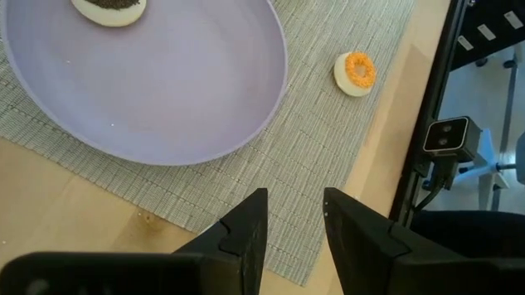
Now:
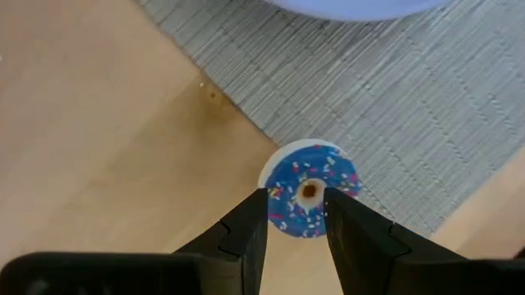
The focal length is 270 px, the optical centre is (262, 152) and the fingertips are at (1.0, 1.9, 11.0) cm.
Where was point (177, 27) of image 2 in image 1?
[117, 187]
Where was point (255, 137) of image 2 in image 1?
[181, 234]
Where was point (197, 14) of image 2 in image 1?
[127, 176]
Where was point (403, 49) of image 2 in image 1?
[253, 155]
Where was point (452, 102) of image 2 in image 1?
[294, 172]
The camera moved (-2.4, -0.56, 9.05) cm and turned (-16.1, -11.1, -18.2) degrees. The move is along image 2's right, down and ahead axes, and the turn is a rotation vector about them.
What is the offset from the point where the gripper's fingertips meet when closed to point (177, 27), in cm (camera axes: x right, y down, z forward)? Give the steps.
In image 1: (117, 187)
Lens distortion: small
Without the rotation = (117, 187) rotated by (16.1, 11.1, 18.2) degrees = (184, 75)
Shift in y = 75 - 27 = 48 px
Pixels from centre = 75 - 152 = -77 px
Depth = (focal length × move down - pixels from centre × move ahead) / shift = (270 × (-0.56) - (-77) × 9.05) / 48 = (-151.2 - (-696.85)) / 48 = 545.65 / 48 = 11.4 cm
Right of the camera = (x - centre x) × depth / focal length = (177 - 262) × 11.4 / 270 = -3.6 cm
Down from the camera = (y - centre y) × depth / focal length = (27 - 152) × 11.4 / 270 = -5.3 cm
Offset = (right, down, depth) - fingertips = (-3.6, -5.3, 11.4) - (1.0, 1.9, 11.0) = (-4.6, -7.2, 0.4) cm
Between the fingers? no
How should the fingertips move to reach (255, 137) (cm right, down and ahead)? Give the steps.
In image 1: (181, 234)
Lens distortion: small
Without the rotation = (181, 234) rotated by (16.1, 11.1, 18.2) degrees = (228, 136)
Shift in x = 228 - 255 = -27 px
Pixels from centre = 228 - 262 = -34 px
Depth = (focal length × move right - pixels from centre × move ahead) / shift = (270 × (-2.4) - (-34) × 9.05) / (-27) = (-648 - (-307.7)) / (-27) = -340.3 / (-27) = 12.6 cm
Right of the camera = (x - centre x) × depth / focal length = (255 - 262) × 12.6 / 270 = -0.3 cm
Down from the camera = (y - centre y) × depth / focal length = (137 - 152) × 12.6 / 270 = -0.7 cm
Offset = (right, down, depth) - fingertips = (-0.3, -0.7, 12.6) - (1.0, 1.9, 11.0) = (-1.3, -2.6, 1.6) cm
Between the fingers? no
